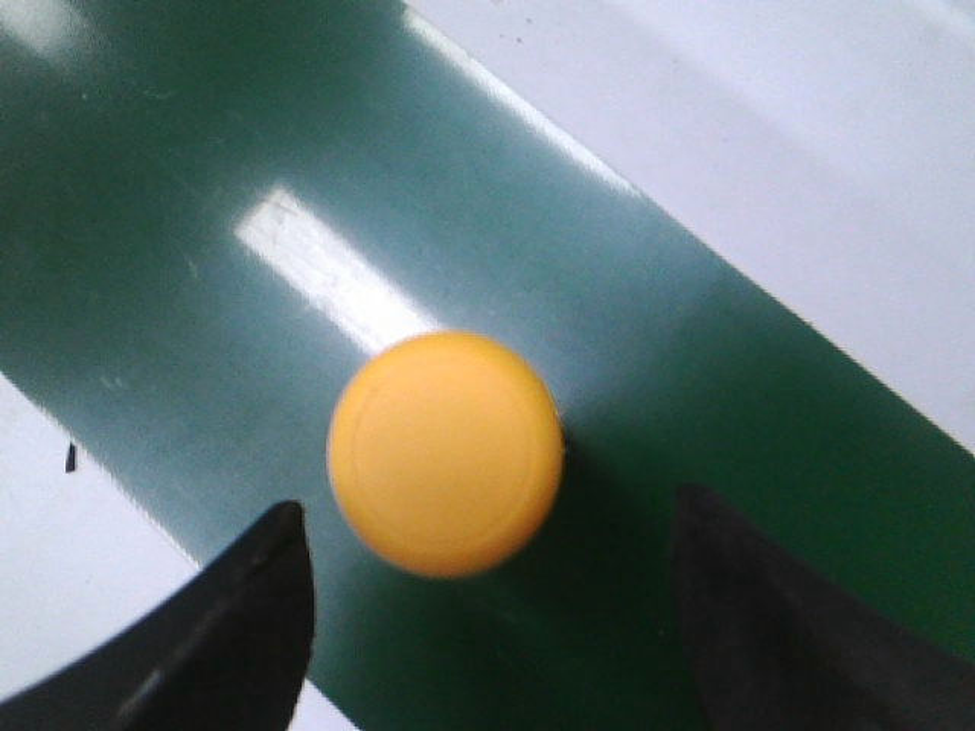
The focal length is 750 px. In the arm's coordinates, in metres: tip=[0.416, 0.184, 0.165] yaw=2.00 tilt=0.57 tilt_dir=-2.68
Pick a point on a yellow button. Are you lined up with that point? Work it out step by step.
Yellow button: at (445, 451)
Spot straight below the gripper: (501, 553)
Error right in the picture ≈ -0.009 m
Error up in the picture ≈ 0.015 m
Picture right, in the arm's axes = (cos(yaw), sin(yaw)) = (cos(2.00), sin(2.00)) = (-0.416, 0.909)
Picture up, in the arm's axes = (-sin(yaw), cos(yaw)) = (-0.909, -0.416)
Move = error right × picture right + error up × picture up = -0.009 × (-0.416, 0.909) + 0.015 × (-0.909, -0.416) = (-0.010, -0.014) m
Goal = tip + move = (0.416, 0.184) + (-0.010, -0.014) = (0.406, 0.170) m
Distance to move = √((-0.010)² + (-0.014)²) = 0.017 m
Lined up (within 0.02 m)? 0.017 < 0.02, so yes
